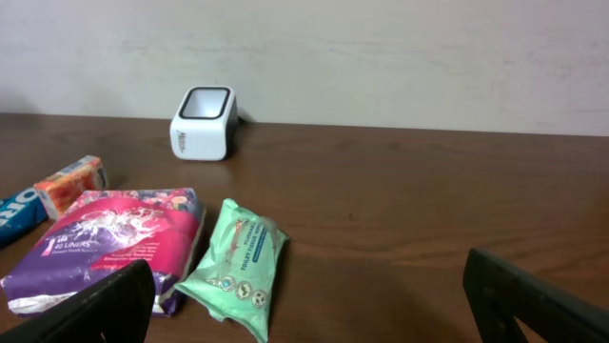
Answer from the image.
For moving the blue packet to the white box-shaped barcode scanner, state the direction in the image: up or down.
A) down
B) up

B

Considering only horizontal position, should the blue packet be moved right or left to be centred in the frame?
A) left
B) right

B

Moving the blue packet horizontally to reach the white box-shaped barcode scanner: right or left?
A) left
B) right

B

